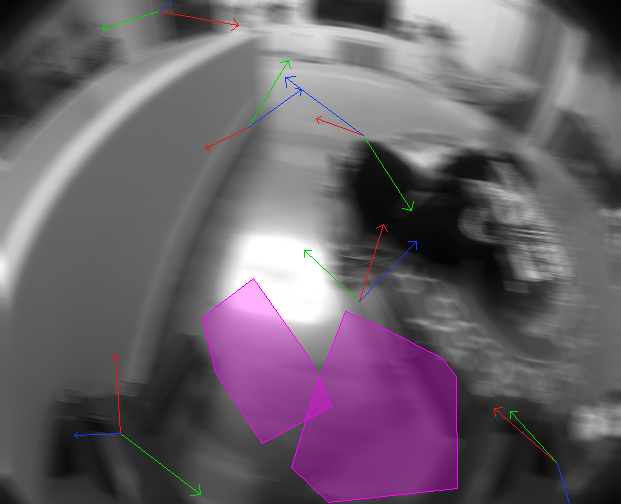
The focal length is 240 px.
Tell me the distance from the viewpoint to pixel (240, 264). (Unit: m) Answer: 0.140 meters
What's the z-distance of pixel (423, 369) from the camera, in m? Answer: 0.084 meters
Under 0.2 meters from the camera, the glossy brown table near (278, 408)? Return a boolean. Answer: true
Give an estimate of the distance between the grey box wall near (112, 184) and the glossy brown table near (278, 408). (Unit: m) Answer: 0.128 meters
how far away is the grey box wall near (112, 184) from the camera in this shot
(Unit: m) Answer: 0.076 meters
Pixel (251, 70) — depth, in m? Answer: 0.193 meters
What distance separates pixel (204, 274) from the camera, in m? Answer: 0.135 meters
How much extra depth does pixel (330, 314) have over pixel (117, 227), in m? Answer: 0.043 meters
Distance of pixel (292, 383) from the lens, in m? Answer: 0.106 meters
